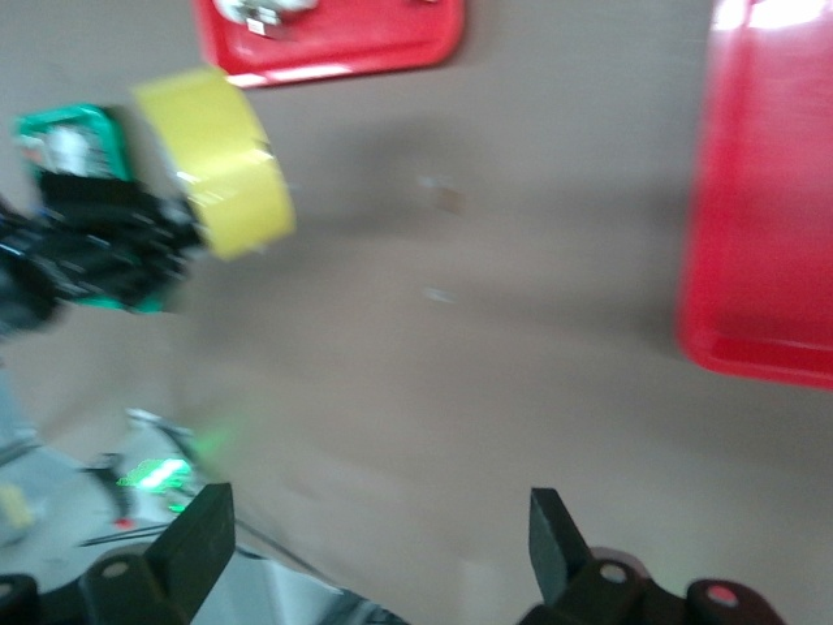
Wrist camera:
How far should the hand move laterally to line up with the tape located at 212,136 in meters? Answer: 0.111 m to the left
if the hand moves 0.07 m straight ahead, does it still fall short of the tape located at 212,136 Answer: yes
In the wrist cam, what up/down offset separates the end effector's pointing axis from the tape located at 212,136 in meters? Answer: 0.149 m up
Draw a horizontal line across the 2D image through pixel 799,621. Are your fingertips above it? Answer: yes
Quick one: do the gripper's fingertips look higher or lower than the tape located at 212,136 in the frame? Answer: lower
